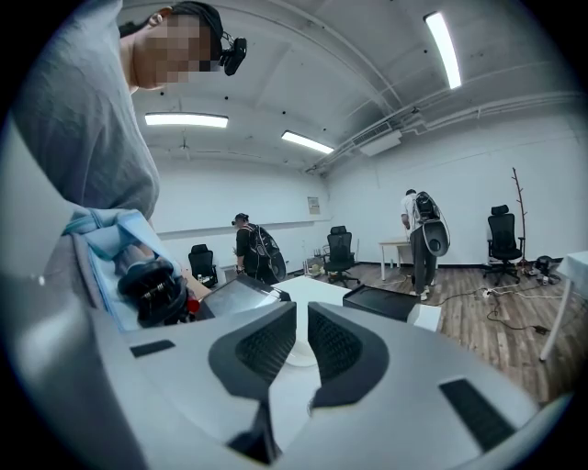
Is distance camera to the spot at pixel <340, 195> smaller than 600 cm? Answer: yes
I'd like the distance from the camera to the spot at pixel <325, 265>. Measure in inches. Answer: 96.7 in
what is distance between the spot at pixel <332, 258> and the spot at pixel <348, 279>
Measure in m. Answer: 0.512 m
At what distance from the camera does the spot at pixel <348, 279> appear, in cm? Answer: 247.9 cm
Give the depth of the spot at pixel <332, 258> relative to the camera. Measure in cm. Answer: 264.9 cm
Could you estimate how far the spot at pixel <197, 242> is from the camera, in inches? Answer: 92.8 in
